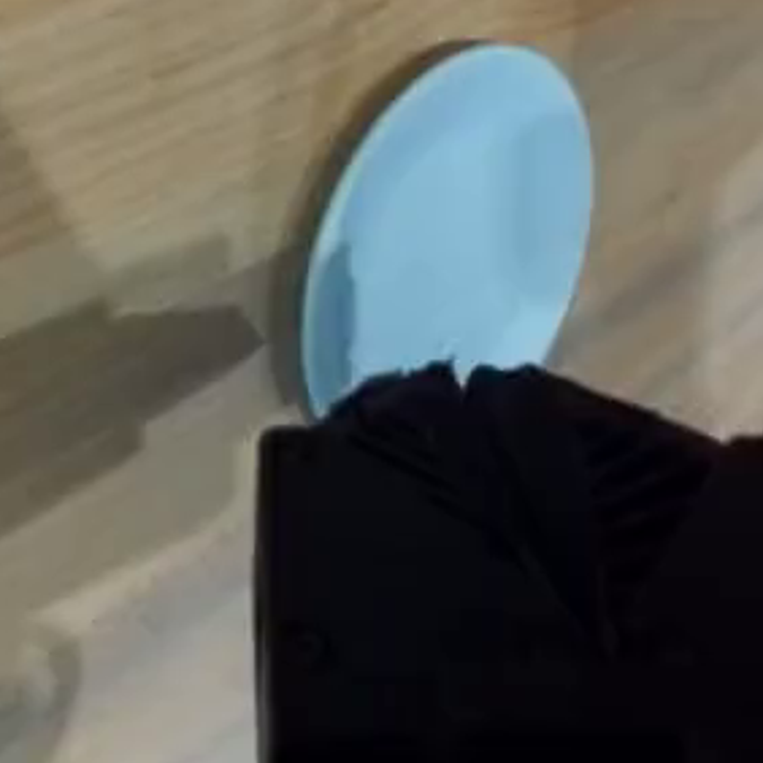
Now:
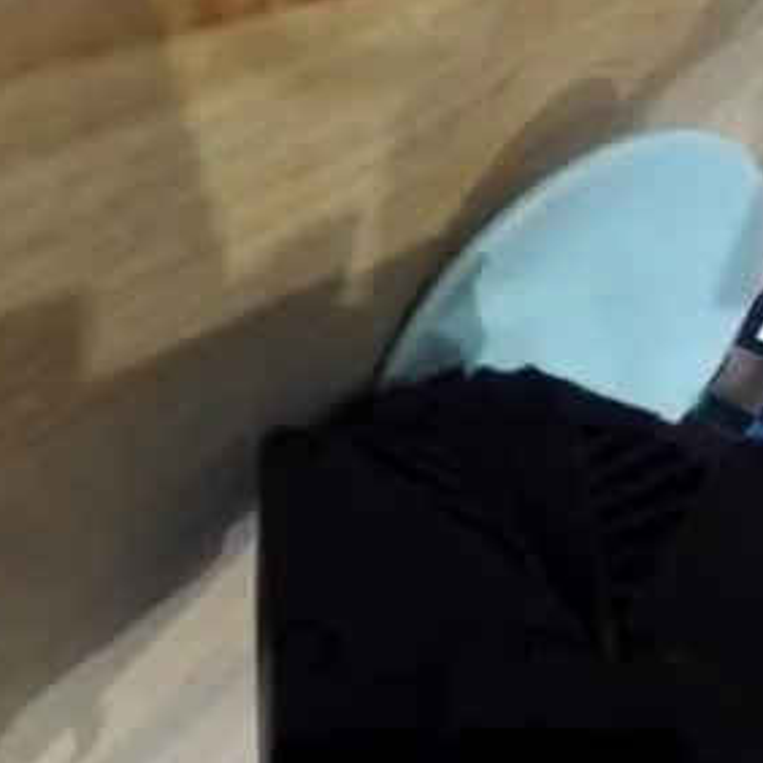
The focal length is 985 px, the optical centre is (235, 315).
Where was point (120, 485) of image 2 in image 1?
[72, 317]
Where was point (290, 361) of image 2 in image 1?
[219, 236]
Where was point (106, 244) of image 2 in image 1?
out of view
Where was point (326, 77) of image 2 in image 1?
[155, 1]
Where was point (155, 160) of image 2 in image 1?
[15, 61]
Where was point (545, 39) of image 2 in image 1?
out of view
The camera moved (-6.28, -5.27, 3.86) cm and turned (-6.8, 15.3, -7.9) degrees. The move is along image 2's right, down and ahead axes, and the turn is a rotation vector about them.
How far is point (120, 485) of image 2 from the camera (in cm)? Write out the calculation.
Match in image 1: (72, 317)
Lens distortion: small
Without the rotation = (72, 317) rotated by (6.8, -15.3, 7.9) degrees = (-210, 150)
Disparity in y = 150 - 485 = -335 px
Pixels from centre = 150 - 315 = -165 px
Depth = (focal length · move down - pixels from centre · move ahead) / disparity = (985 · (-5.27) - (-165) · 3.86) / (-335) = (-5190.95 - (-636.9)) / (-335) = -4554.05 / (-335) = 13.6 cm
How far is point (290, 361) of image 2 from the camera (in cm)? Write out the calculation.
Match in image 1: (219, 236)
Lens distortion: small
Without the rotation = (219, 236) rotated by (6.8, -15.3, 7.9) degrees = (-33, 90)
Disparity in x = -33 - 290 = -323 px
Pixels from centre = -33 - 235 = -268 px
Depth = (focal length · move right - pixels from centre · move ahead) / disparity = (985 · (-6.28) - (-268) · 3.86) / (-323) = (-6185.8 - (-1034.48)) / (-323) = -5151.32 / (-323) = 15.9 cm
